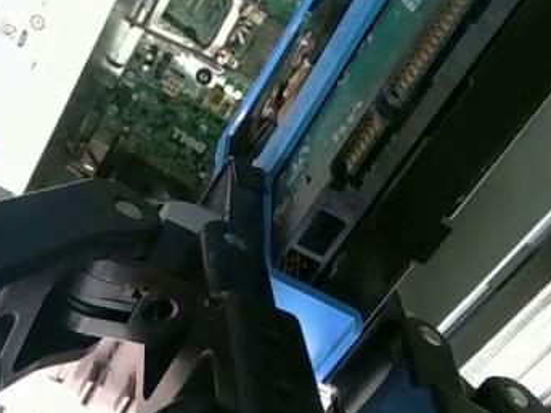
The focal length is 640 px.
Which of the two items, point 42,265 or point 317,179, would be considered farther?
point 317,179

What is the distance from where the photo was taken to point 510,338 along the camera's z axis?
0.576m

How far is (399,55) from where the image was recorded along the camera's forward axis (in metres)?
0.121

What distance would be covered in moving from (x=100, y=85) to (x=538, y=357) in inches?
17.72

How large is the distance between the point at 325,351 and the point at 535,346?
0.512m

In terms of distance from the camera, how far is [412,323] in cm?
12.7

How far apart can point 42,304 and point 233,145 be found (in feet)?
0.372

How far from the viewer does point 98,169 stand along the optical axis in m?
0.400

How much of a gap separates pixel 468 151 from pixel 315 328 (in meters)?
0.045

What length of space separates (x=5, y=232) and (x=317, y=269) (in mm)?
65

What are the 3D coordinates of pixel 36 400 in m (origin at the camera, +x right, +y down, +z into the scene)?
(-0.237, 0.192, 0.609)

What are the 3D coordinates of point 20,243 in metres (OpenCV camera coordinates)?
(-0.036, 0.005, 0.088)

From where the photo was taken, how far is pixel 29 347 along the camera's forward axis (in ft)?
0.312

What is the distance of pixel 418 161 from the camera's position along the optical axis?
0.406 ft

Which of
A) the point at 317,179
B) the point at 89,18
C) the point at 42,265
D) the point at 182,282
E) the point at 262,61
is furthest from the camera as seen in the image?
the point at 262,61

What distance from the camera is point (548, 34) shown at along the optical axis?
114mm

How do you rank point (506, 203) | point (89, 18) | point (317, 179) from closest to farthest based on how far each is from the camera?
point (317, 179), point (89, 18), point (506, 203)

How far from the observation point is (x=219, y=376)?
83 mm

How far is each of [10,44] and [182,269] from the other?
229 mm

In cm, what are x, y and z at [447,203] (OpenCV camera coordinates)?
(3.3, 0.0, 12.6)

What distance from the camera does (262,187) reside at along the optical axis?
15.0cm

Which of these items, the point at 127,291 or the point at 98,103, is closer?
the point at 127,291
